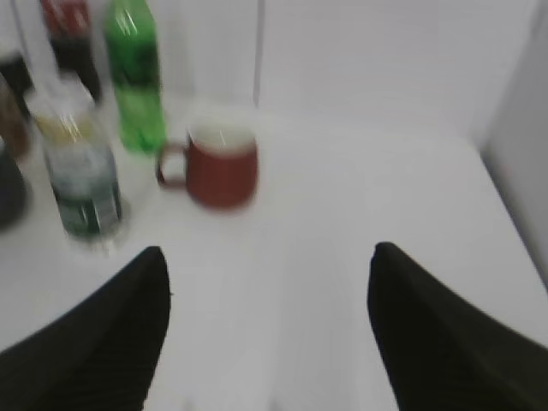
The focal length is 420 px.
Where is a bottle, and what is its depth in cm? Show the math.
Pixel: (130, 26)
Endpoints: (112, 79), (159, 74)
Size in the image = sqrt((159 - 112)^2 + (79 - 74)^2) = 47 px
True size ≈ 5.4 cm
Depth = focal length * true size / size in the image = 420 * 5.4 / 47 = 48.3 cm
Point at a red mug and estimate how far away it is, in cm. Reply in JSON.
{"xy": [221, 154], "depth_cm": 43.2}
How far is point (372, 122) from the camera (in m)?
0.667
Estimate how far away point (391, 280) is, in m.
0.103
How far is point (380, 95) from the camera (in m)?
0.638
